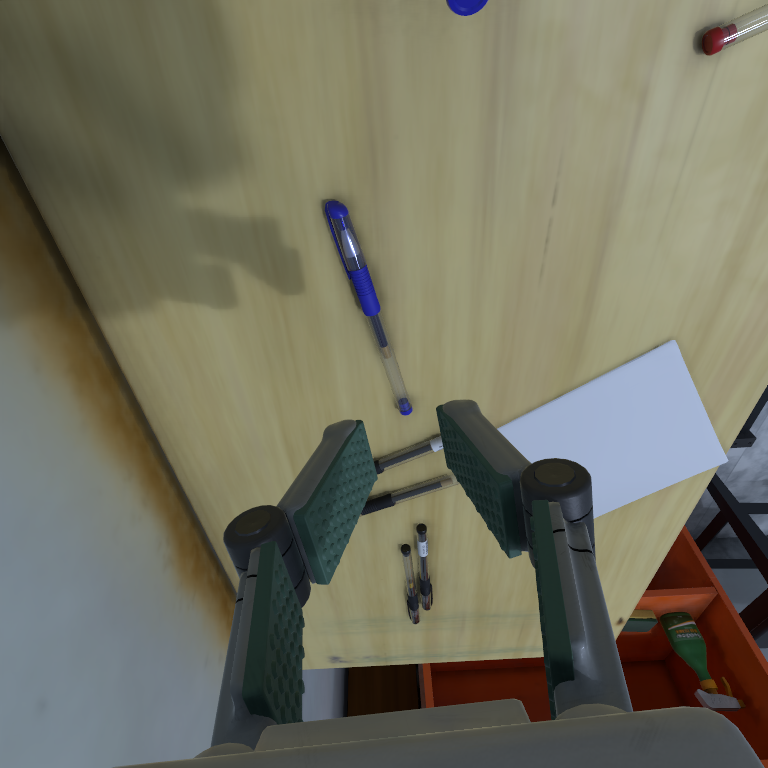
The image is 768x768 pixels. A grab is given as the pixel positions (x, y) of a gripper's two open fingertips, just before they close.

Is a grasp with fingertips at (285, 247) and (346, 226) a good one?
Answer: No

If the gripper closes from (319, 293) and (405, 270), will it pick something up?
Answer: Yes

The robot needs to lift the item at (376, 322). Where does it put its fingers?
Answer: [[334, 293], [392, 275]]

